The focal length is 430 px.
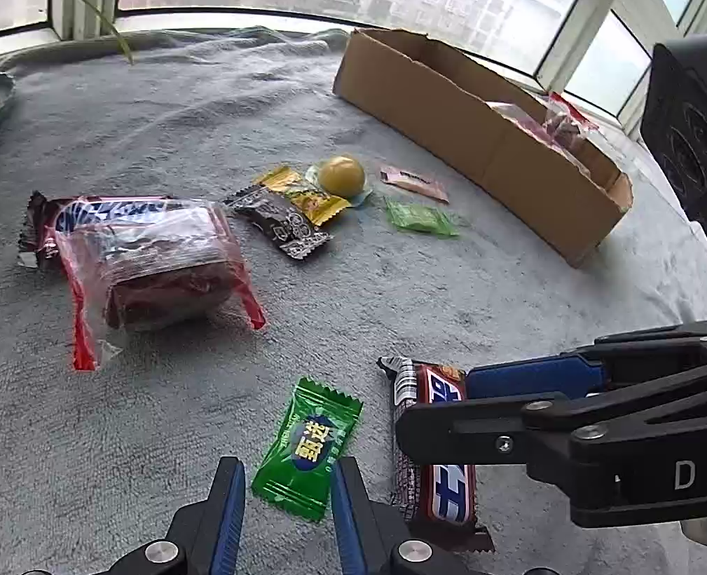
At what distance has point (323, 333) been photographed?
168 millimetres

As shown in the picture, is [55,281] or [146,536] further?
[55,281]

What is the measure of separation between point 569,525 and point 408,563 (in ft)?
0.41

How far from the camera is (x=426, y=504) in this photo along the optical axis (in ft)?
0.39

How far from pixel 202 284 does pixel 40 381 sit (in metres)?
0.07

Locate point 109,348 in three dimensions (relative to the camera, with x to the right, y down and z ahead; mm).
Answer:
(-83, 19, 129)

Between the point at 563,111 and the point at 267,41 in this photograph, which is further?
the point at 267,41

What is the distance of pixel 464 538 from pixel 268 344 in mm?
98

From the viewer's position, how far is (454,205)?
278mm

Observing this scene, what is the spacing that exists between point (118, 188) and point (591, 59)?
1146 mm

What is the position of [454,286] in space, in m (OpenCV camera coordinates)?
(0.052, -0.002, 0.219)

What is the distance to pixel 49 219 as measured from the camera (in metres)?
0.14

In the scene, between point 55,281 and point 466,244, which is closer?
point 55,281

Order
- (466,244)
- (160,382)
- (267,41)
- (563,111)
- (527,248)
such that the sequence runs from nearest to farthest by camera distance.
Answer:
1. (160,382)
2. (466,244)
3. (527,248)
4. (563,111)
5. (267,41)

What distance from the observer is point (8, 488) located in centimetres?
8.6

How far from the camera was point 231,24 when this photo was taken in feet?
1.27

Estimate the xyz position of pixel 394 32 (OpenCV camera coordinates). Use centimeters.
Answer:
(4.8, -24.7, 36.4)

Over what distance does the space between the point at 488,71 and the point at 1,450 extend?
1.618 ft

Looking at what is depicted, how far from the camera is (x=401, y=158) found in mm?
297

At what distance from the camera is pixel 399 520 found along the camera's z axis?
0.09m

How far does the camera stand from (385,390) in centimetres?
16.0

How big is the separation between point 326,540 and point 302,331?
7.9 cm

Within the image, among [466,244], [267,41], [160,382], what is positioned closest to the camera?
[160,382]
